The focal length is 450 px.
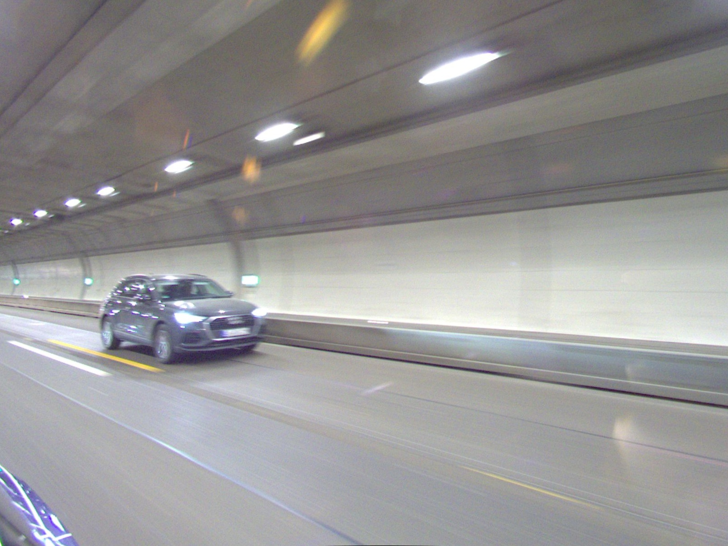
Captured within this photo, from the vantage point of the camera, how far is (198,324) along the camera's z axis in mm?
9726

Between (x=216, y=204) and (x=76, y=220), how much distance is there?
13.0 metres

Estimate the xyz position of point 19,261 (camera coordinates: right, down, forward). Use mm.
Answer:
(-32670, -1043, 44823)

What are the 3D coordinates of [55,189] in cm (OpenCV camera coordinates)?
(-1263, -334, 1925)

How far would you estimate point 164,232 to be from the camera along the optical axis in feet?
78.1

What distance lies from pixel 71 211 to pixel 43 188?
5450mm

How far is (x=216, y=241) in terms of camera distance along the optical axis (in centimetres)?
2098

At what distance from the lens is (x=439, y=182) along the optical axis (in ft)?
40.4

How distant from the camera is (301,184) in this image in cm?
1556

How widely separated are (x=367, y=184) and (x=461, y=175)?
3199mm

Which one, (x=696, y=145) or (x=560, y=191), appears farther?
(x=560, y=191)

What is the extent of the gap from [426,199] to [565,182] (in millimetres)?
3887

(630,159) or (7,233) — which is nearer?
(630,159)

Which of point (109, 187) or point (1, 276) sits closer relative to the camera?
point (109, 187)

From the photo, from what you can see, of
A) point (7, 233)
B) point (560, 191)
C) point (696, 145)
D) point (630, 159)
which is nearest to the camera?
point (696, 145)

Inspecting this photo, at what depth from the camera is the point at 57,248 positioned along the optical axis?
3570 centimetres

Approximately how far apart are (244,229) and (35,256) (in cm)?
3181

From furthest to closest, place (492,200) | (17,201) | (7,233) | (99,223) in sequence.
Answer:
(7,233) → (99,223) → (17,201) → (492,200)

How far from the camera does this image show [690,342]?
28.1 feet

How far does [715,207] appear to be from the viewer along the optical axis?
28.1 ft

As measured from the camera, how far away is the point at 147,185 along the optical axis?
1796 centimetres

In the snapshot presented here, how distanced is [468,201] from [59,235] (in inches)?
1278

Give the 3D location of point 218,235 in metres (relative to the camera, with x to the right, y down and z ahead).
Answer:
(-6.48, -1.62, 20.72)
